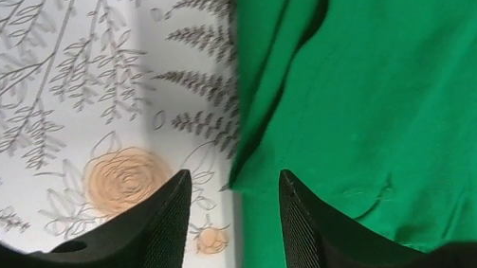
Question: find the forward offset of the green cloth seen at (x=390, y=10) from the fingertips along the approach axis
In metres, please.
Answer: around 0.053 metres

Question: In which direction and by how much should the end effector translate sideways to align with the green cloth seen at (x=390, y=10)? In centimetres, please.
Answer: right by 6.3 centimetres

